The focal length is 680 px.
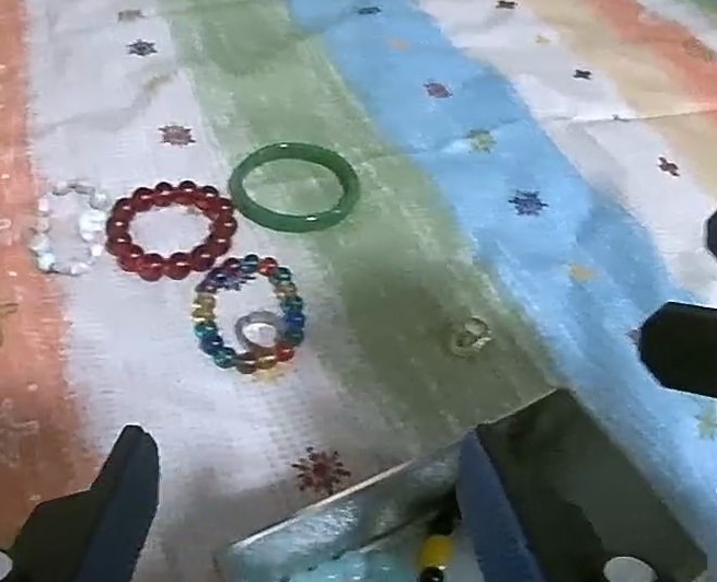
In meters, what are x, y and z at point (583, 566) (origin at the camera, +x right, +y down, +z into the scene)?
(0.030, 0.036, 0.081)

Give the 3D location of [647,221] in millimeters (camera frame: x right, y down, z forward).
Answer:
(191, -45, 413)

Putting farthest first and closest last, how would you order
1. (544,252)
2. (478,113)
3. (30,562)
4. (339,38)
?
1. (339,38)
2. (478,113)
3. (544,252)
4. (30,562)

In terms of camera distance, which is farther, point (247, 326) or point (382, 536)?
point (247, 326)

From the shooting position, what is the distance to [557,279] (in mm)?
369

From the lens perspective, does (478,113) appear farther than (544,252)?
Yes

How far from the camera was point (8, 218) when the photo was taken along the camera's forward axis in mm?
337

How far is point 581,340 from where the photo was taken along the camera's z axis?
0.341 metres

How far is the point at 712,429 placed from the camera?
1.014ft

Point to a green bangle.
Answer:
[296, 201]

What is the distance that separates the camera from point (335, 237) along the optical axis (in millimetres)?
366

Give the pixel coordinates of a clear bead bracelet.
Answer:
(70, 237)

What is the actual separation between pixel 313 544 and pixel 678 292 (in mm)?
270

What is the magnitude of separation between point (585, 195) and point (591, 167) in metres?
0.032

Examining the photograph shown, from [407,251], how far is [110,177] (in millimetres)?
177

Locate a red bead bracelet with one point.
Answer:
(174,234)

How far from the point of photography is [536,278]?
0.366 metres

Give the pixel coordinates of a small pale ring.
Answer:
(464, 335)

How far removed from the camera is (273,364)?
30.8 cm

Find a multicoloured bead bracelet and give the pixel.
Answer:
[251, 311]

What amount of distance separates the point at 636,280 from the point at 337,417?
7.92 inches

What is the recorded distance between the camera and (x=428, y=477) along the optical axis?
0.761ft
